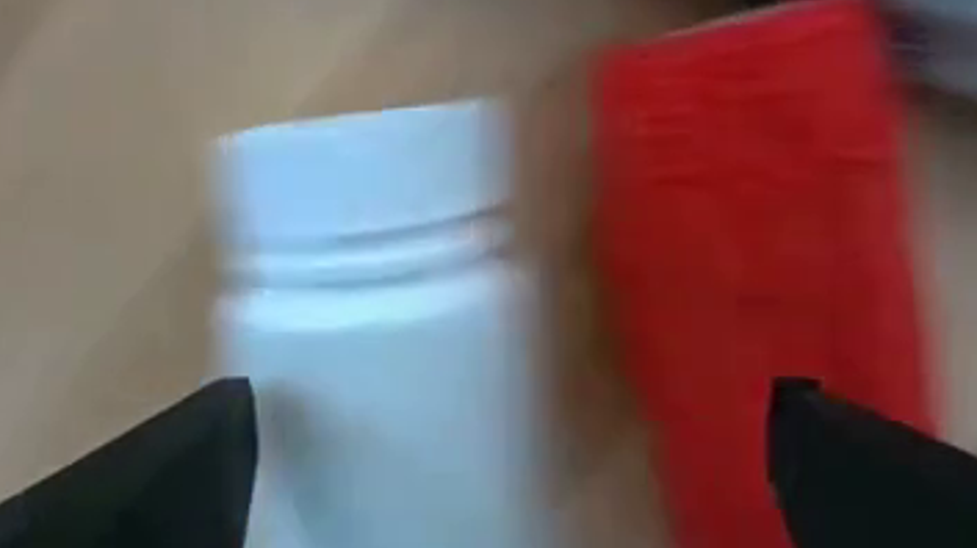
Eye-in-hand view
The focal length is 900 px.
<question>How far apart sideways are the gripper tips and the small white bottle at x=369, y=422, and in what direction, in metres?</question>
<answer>0.019 m to the left</answer>
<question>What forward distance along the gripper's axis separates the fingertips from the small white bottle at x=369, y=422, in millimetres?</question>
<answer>13 mm</answer>
